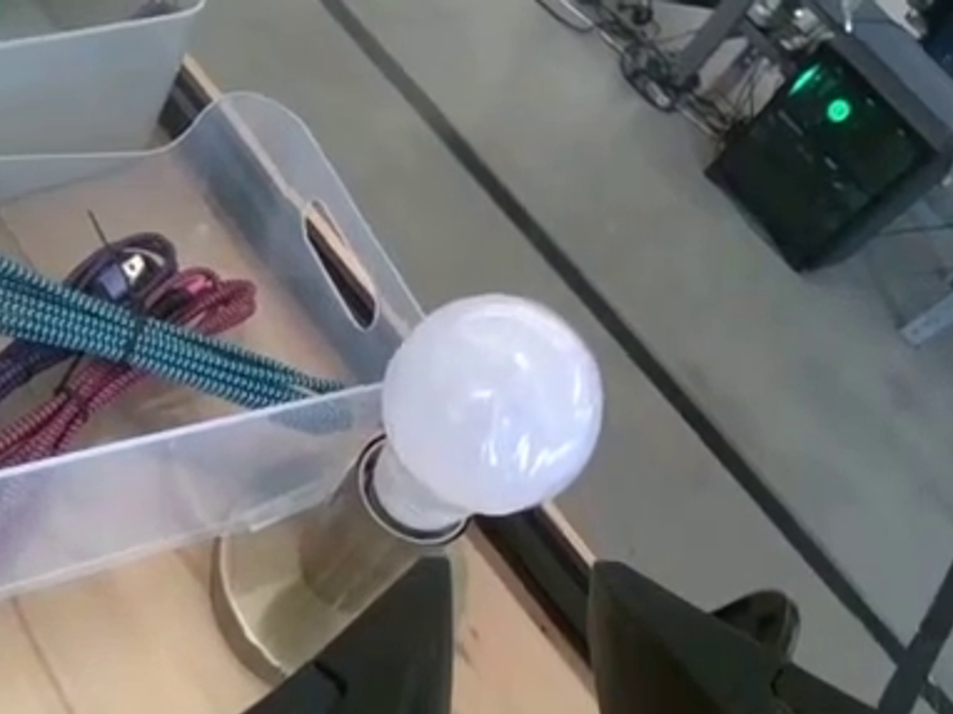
Does the width of the light bulb at (490, 383) exceed 7 cm? Yes or no?
No.
Camera distance of the white bulb lamp at (480, 450)? No need to be exact.
Approx. 20 cm.
